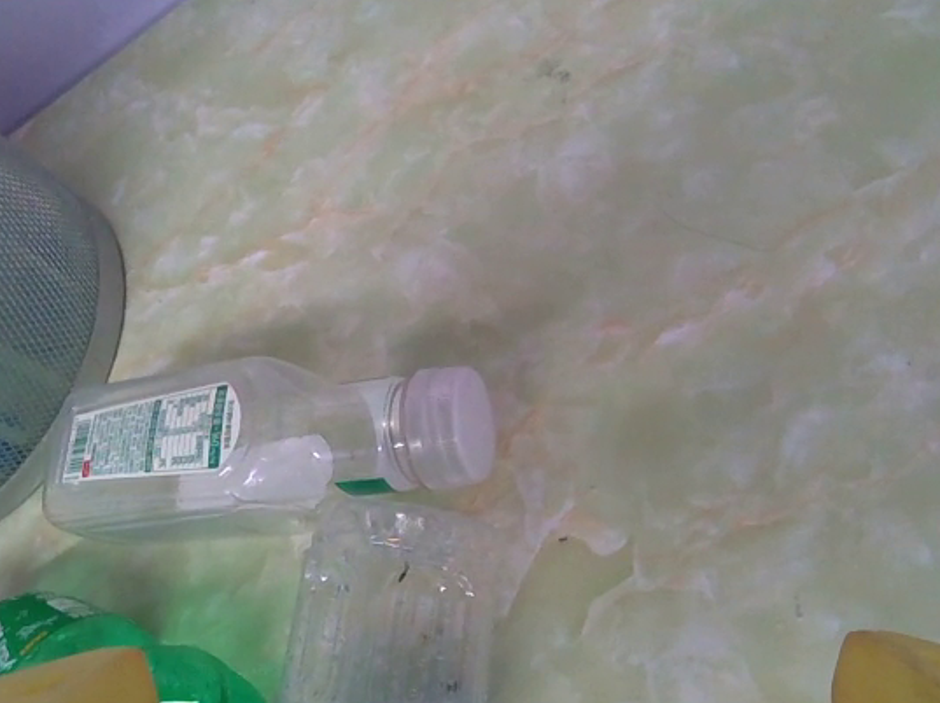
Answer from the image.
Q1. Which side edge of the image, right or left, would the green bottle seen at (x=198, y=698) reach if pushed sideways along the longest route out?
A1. right

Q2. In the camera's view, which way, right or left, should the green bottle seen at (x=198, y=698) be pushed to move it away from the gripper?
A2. left

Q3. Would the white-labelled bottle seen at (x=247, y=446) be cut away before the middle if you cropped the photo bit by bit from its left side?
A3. yes

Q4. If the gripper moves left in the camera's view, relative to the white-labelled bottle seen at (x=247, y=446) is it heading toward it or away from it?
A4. toward it

